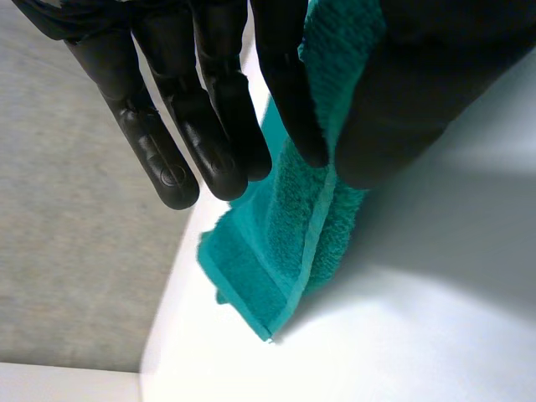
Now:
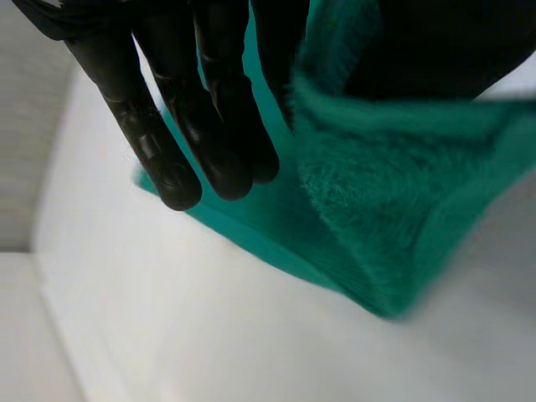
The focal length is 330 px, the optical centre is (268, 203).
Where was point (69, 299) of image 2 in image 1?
out of view
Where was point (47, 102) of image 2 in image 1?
[167, 240]
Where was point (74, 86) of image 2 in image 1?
[189, 229]
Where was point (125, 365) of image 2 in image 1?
out of view
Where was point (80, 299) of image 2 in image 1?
out of view
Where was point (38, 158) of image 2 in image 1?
[155, 287]
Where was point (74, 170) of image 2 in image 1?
[180, 312]
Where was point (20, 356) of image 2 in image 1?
out of view
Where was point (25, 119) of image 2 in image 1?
[150, 255]
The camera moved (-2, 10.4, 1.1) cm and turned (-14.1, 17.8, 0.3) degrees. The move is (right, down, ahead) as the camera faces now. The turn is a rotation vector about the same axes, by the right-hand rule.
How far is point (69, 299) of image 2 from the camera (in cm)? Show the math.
Match in image 1: out of view, so can't triangulate
Estimated depth ≈ 43.7 cm
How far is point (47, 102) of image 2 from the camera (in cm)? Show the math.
Match in image 1: (167, 240)
Lens distortion: small
With the camera's turn undone = (167, 240) rotated by (14.1, -17.8, -0.3) degrees = (38, 158)
Disparity in y = 158 - 102 = 56 px
Pixels from centre = 158 - 203 = -45 px
Depth = (focal length × move down - pixels from centre × move ahead) / disparity = (330 × 10.4 - (-45) × 1.1) / 56 = (3432 - (-49.5)) / 56 = 3481.5 / 56 = 62.2 cm
